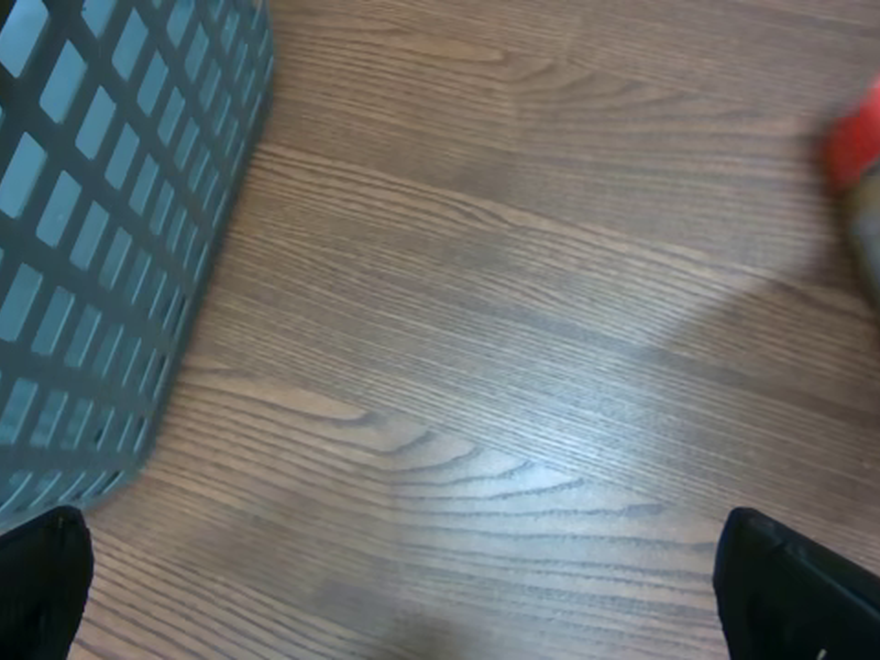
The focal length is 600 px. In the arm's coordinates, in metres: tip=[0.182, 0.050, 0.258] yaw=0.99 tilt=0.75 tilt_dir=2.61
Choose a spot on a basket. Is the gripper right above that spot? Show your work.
Basket: pixel (33, 129)
Where the gripper would land: (409, 521)
Offset right in the picture: about -0.114 m
Offset up in the picture: about 0.118 m
Picture right, in the arm's axes = (cos(yaw), sin(yaw)) = (cos(0.99), sin(0.99)) = (0.549, 0.836)
Picture up, in the arm's axes = (-sin(yaw), cos(yaw)) = (-0.836, 0.549)
Move = offset right * picture right + offset up * picture up = -0.114 * (0.549, 0.836) + 0.118 * (-0.836, 0.549) = (-0.161, -0.031) m
Target = tip + move = (0.182, 0.050) + (-0.161, -0.031) = (0.021, 0.019) m
Distance to move = sqrt((-0.161)^2 + (-0.031)^2) = 0.164 m
Lined up (within 0.02 m)? 0.164 >= 0.02, so no
